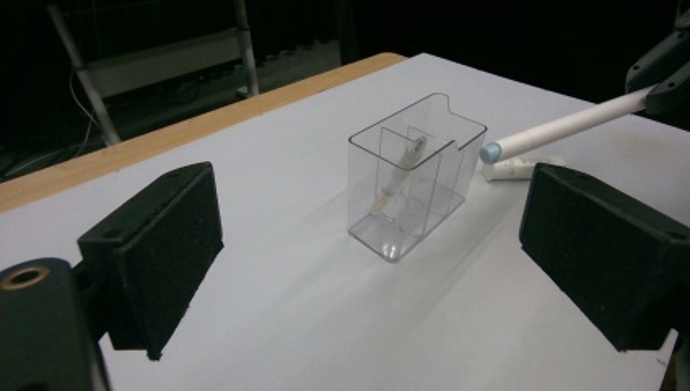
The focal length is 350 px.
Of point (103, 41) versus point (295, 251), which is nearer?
point (295, 251)

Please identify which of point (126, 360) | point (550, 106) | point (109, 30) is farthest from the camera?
point (109, 30)

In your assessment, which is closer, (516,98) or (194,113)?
(516,98)

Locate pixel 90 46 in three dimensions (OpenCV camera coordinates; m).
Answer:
(-1.202, -0.704, 1.653)

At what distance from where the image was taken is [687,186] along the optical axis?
15.56 inches

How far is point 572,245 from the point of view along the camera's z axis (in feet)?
0.274

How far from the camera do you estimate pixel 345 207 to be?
369mm

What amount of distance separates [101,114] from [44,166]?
360 mm

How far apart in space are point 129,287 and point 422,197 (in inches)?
9.68

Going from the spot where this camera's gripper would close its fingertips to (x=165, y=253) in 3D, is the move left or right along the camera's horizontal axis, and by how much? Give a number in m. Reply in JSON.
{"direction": "left", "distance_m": 0.046}

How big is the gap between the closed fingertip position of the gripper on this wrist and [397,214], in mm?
168

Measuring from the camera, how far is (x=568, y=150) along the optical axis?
1.477 feet

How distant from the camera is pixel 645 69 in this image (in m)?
0.222

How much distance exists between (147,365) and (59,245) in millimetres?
170

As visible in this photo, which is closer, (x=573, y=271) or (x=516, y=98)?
(x=573, y=271)

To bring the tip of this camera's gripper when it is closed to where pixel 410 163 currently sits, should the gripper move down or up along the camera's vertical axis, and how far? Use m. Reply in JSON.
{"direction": "up", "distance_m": 0.027}

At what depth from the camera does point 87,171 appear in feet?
1.451

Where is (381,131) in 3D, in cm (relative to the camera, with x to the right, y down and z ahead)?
(3.1, -5.5, 30.3)

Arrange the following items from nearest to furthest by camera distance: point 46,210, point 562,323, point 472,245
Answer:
1. point 562,323
2. point 472,245
3. point 46,210

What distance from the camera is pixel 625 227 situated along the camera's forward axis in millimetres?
70

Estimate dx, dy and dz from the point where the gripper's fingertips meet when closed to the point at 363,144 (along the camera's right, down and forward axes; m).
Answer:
(0.005, -0.044, 0.180)

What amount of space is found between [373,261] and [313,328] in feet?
0.267

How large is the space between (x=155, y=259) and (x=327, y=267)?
0.247 m

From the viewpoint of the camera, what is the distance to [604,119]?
21.8cm

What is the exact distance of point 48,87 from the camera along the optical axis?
147.9 cm

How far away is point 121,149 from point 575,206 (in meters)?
0.547

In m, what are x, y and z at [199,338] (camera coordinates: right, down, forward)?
(-0.108, 0.105, 0.259)
